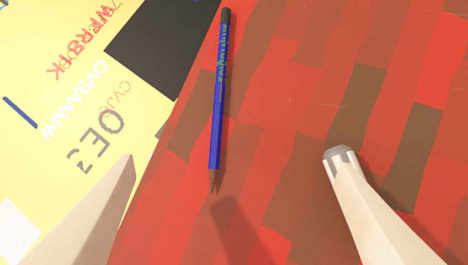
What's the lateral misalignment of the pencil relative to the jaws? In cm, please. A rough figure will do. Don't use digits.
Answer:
Left one centimetre.
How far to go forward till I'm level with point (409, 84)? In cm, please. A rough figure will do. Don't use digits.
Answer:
Five centimetres.
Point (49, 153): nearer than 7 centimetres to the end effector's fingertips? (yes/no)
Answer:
No.
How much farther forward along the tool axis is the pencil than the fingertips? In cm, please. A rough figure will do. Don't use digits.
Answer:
Six centimetres.
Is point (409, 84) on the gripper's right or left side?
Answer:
Right.
